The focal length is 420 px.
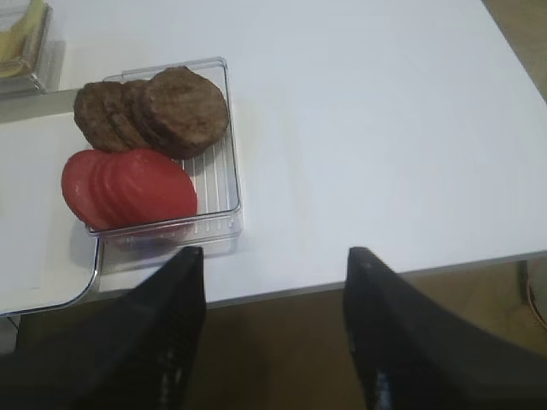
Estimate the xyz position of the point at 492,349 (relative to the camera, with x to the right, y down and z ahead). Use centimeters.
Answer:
(3.4, 2.5, 6.6)

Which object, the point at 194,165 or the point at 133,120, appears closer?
the point at 133,120

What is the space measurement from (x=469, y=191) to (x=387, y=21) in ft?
0.845

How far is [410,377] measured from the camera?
0.225 ft

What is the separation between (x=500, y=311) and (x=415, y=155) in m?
0.858

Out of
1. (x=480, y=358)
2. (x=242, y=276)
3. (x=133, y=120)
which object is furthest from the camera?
(x=133, y=120)

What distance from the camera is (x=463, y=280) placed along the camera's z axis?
1.127m

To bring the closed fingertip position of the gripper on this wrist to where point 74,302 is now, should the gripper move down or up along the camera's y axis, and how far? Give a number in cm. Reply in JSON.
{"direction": "down", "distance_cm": 6.6}

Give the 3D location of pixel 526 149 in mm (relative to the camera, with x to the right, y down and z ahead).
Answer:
(250, -42, 420)

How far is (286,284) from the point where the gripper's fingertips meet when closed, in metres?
0.250

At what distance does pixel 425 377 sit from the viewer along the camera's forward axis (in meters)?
0.063

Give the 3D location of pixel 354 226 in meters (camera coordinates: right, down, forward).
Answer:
(0.073, 0.033, 0.390)

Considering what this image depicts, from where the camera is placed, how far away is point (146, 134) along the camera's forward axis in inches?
15.78

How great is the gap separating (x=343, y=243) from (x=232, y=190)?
122 mm

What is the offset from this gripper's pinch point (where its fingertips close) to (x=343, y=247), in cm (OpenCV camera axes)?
(6.2, 2.5, 25.8)

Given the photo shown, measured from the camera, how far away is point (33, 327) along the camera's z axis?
1.174 metres

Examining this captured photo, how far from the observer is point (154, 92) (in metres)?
0.401

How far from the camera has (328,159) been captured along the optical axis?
1.416 feet

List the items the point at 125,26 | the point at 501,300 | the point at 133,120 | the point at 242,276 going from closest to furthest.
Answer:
the point at 242,276
the point at 133,120
the point at 125,26
the point at 501,300

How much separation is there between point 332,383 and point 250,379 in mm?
204

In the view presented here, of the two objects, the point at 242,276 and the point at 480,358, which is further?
the point at 242,276

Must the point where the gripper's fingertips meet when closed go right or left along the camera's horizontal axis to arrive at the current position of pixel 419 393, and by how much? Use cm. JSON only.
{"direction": "right", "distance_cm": 2.3}

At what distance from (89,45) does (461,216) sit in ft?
1.629

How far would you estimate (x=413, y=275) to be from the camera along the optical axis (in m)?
0.370

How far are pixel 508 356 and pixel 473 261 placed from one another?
33.4 centimetres

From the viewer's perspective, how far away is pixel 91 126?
38.8 cm
